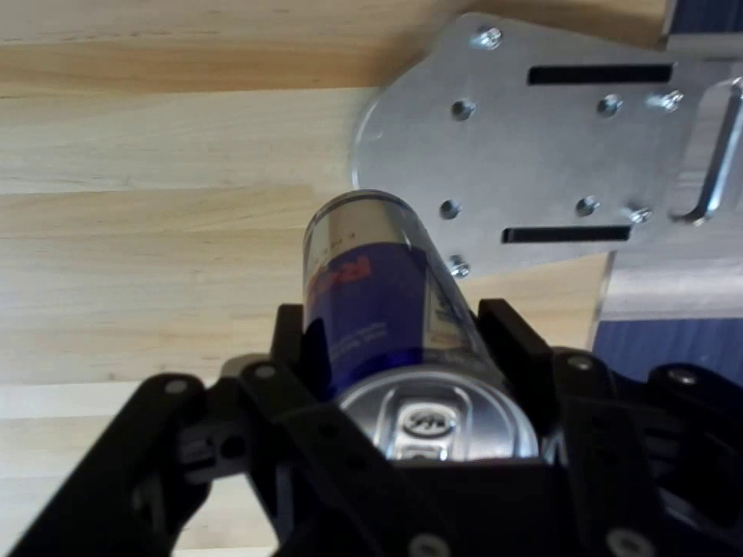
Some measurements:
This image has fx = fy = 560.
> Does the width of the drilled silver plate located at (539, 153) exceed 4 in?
yep
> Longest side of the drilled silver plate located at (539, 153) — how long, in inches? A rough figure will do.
about 11 in
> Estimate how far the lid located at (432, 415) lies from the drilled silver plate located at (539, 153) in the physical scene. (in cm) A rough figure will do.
about 33 cm
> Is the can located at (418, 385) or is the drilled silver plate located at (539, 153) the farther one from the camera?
the drilled silver plate
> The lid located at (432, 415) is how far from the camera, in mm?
about 124 mm
